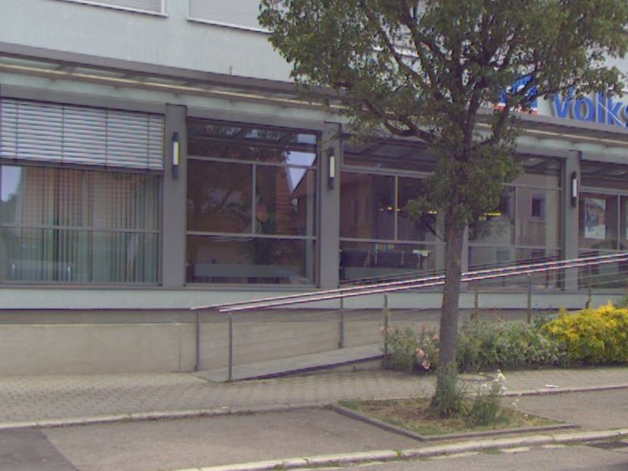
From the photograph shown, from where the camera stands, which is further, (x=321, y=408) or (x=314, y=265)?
(x=314, y=265)

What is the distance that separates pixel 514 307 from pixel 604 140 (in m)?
4.23

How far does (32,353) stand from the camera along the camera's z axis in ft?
40.6

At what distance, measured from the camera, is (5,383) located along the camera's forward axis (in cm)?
1068

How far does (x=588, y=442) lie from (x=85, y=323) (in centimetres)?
775

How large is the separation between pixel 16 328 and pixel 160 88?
14.4 feet

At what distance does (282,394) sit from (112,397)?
2063 millimetres

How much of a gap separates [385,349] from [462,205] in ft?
13.2

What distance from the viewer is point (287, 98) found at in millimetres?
13192

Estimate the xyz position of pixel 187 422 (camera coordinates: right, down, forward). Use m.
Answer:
(-1.36, 1.93, 8.83)

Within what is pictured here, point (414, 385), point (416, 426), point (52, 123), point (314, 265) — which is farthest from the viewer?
point (314, 265)

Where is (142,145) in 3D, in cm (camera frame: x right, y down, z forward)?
(-280, -141, 1370)

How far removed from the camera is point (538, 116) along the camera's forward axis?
47.8 feet

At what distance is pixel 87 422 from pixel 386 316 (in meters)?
7.43

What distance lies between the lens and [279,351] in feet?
45.5

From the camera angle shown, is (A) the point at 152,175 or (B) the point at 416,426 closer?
(B) the point at 416,426

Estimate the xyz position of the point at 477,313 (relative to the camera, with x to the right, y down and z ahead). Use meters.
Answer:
(3.18, 1.46, 16.01)

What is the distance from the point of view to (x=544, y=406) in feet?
33.7

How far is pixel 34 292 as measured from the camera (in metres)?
12.9

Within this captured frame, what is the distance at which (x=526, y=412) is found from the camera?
32.2 feet

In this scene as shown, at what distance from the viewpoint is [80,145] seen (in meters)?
13.3

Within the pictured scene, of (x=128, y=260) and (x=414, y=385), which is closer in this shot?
(x=414, y=385)

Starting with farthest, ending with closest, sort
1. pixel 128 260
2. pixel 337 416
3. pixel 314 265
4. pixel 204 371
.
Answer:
pixel 314 265 > pixel 128 260 > pixel 204 371 > pixel 337 416
